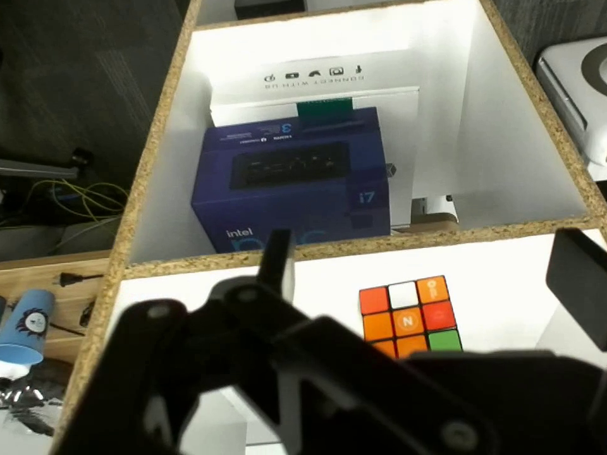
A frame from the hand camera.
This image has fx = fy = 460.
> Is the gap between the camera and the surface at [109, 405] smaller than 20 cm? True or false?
True
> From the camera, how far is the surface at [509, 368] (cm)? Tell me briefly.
From the lens, the surface at [509, 368] is about 8.8 cm away.
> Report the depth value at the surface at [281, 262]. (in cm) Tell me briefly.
The surface at [281, 262] appears at a camera distance of 13.0 cm.
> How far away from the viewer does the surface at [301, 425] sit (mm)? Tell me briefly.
The camera sees the surface at [301, 425] at a depth of 99 mm.
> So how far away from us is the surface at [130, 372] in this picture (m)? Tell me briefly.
The surface at [130, 372] is at a depth of 0.088 m.
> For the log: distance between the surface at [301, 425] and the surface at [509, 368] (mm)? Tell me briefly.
The surface at [509, 368] lies at a distance from the surface at [301, 425] of about 45 mm.
